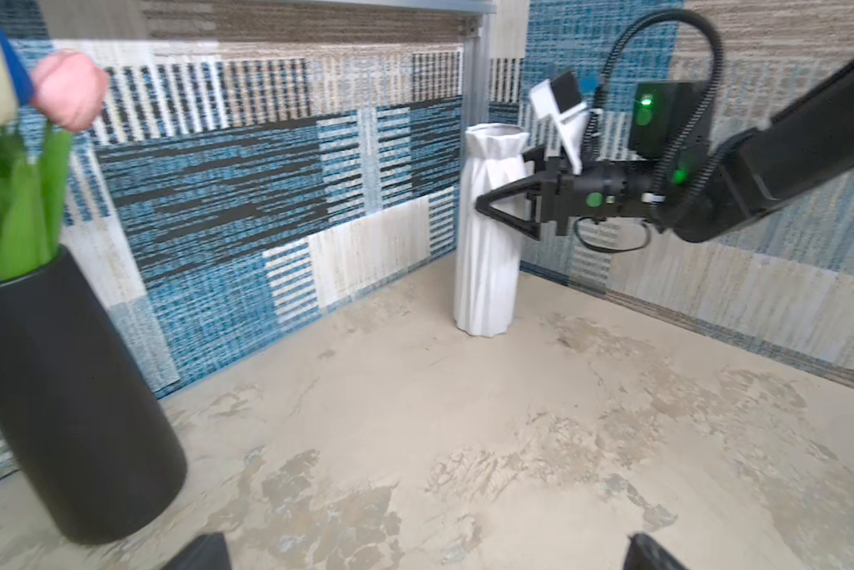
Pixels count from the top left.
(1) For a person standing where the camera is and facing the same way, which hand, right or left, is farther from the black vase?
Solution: right
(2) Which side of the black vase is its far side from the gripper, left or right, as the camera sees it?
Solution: left
